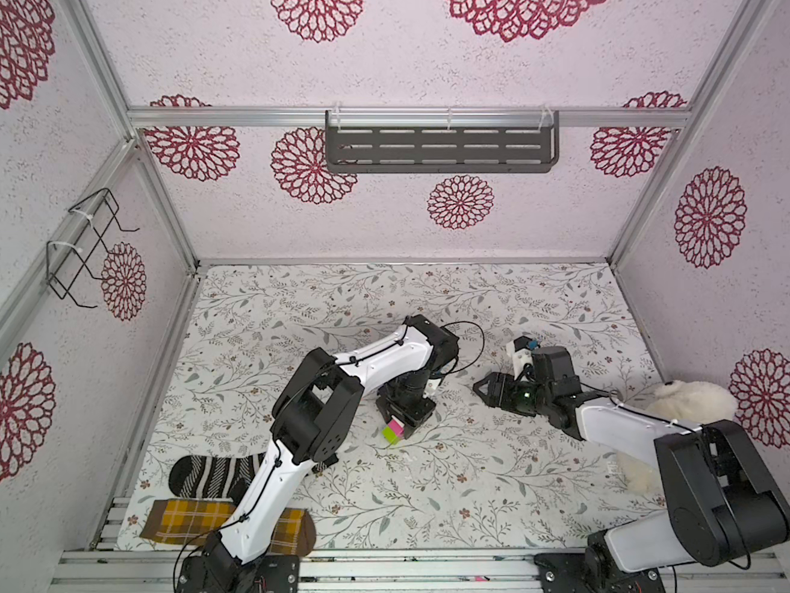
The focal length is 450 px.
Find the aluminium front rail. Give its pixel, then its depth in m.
(133, 583), 0.767 m
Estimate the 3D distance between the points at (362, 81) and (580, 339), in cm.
76.8
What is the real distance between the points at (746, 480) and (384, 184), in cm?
87.8
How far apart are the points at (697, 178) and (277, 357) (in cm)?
101.2
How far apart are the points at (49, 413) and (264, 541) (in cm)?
43.6
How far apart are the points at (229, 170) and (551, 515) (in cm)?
100.7
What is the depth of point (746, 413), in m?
0.846
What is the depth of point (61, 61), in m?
0.774
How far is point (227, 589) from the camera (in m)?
0.647
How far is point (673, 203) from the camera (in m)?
1.052
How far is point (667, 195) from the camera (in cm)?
107.2
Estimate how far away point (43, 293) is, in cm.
69.8
